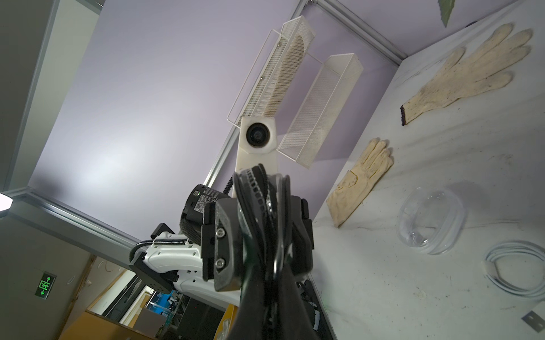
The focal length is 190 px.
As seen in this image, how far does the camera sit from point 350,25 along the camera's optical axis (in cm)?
65.1

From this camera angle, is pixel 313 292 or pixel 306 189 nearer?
pixel 313 292

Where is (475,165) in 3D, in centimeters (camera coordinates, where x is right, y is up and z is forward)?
(32.5, 0.1, 29.9)

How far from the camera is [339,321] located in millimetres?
393

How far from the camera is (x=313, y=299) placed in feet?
1.590

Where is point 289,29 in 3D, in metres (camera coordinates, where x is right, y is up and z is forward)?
(0.063, 0.387, 0.578)

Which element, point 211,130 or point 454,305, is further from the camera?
point 211,130

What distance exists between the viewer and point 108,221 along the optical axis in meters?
0.696

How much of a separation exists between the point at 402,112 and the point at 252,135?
1.644ft

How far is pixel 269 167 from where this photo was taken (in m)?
0.180

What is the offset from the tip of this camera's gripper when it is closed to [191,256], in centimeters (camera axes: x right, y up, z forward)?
(-13.9, -9.9, 24.4)

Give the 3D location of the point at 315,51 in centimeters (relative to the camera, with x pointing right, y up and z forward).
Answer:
(16.3, 37.2, 66.7)

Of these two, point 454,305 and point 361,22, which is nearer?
point 454,305

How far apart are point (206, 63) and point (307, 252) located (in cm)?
68.8

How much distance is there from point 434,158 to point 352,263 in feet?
0.871

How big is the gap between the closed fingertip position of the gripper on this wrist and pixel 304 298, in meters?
0.507

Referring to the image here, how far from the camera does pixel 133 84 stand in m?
0.637

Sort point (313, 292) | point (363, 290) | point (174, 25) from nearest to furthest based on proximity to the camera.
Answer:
point (363, 290)
point (313, 292)
point (174, 25)

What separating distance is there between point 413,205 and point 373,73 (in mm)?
521

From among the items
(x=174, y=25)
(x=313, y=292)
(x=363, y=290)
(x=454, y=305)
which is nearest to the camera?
(x=454, y=305)

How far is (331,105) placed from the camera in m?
0.542

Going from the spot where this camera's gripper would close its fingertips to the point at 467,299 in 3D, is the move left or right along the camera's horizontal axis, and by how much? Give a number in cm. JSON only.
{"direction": "right", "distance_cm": 24.7}

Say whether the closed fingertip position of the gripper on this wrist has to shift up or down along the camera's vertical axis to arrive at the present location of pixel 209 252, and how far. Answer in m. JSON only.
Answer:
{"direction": "down", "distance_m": 0.020}

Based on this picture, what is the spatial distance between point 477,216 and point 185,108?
74.3cm

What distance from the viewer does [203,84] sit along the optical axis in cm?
65.2

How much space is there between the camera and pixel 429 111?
43.7 cm

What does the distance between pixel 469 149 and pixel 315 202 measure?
0.467 m
